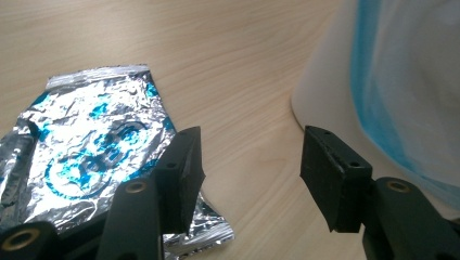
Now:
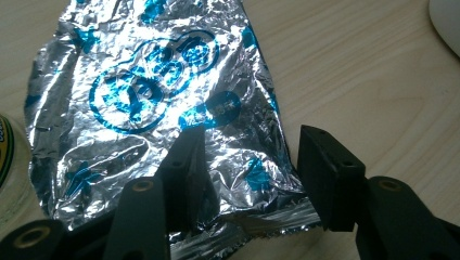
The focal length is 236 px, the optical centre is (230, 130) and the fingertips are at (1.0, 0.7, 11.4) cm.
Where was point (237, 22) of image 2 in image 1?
[159, 115]
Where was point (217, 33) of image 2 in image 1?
[146, 122]
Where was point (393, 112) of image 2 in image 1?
[267, 168]
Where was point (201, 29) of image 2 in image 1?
[134, 121]
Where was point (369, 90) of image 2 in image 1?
[254, 154]
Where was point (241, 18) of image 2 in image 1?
[162, 113]
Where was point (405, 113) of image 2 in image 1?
[274, 169]
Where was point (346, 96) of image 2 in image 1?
[239, 159]
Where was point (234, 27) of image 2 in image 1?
[158, 119]
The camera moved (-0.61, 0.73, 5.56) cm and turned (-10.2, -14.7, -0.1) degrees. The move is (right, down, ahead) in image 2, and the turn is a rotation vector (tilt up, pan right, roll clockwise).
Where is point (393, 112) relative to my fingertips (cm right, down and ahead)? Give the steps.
In image 1: (267, 168)
Lens distortion: small
With the camera's turn undone = (267, 168) rotated by (10.2, 14.7, 0.1) degrees = (332, 127)
Parallax in x = 332 - 393 = -61 px
Pixels from centre = 332 - 230 = 102 px
Depth = (focal length × move right - pixels from centre × move ahead) / parallax = (236 × (-0.61) - 102 × 5.56) / (-61) = (-143.96 - 567.12) / (-61) = -711.08 / (-61) = 11.7 cm
Right of the camera = (x - centre x) × depth / focal length = (393 - 230) × 11.7 / 236 = 8.1 cm
Down from the camera = (y - centre y) × depth / focal length = (112 - 130) × 11.7 / 236 = -0.9 cm
From the fingertips = (right, down, depth) - fingertips = (8.1, -0.9, 11.7) - (1.0, 0.7, 11.4) = (7.1, -1.6, 0.3) cm
Is that point where the fingertips would close? no
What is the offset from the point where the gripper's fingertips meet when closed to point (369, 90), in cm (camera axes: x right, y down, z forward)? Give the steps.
In image 1: (254, 154)
Lens distortion: small
With the camera's turn undone = (254, 154) rotated by (10.2, 14.7, 0.1) degrees = (318, 112)
Parallax in x = 318 - 369 = -51 px
Pixels from centre = 318 - 230 = 88 px
Depth = (focal length × move right - pixels from centre × move ahead) / parallax = (236 × (-0.61) - 88 × 5.56) / (-51) = (-143.96 - 489.28) / (-51) = -633.24 / (-51) = 12.4 cm
Right of the camera = (x - centre x) × depth / focal length = (369 - 230) × 12.4 / 236 = 7.3 cm
Down from the camera = (y - centre y) × depth / focal length = (90 - 130) × 12.4 / 236 = -2.1 cm
From the fingertips = (right, down, depth) - fingertips = (7.3, -2.1, 12.4) - (1.0, 0.7, 11.4) = (6.3, -2.8, 1.0) cm
Is that point where the fingertips would close? no
